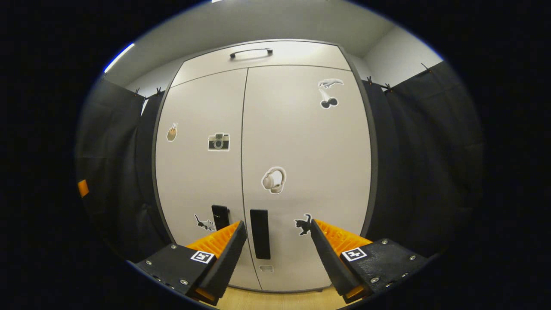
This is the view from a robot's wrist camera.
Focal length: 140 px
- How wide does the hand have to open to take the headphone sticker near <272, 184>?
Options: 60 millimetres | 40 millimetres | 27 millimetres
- 40 millimetres
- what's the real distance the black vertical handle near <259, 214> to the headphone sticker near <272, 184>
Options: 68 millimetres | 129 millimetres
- 68 millimetres
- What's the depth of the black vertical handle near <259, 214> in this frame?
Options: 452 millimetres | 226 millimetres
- 226 millimetres
